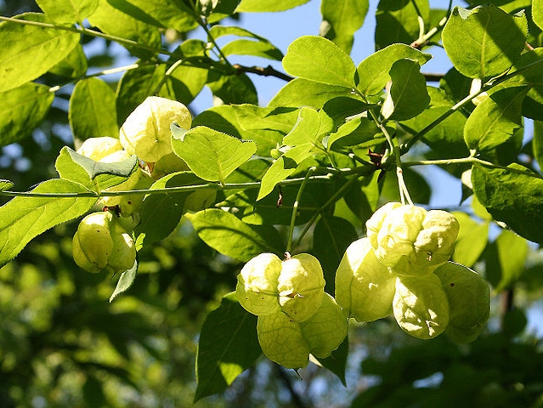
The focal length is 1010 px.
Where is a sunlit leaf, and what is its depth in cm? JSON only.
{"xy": [212, 152], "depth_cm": 37.5}
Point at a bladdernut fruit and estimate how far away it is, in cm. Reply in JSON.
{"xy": [412, 238], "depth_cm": 34.2}
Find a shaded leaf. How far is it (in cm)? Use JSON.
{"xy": [225, 347], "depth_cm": 45.1}
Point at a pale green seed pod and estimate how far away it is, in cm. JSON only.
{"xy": [364, 283], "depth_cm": 36.4}
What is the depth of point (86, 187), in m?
0.387
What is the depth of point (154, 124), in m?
0.410
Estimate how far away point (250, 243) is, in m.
0.455
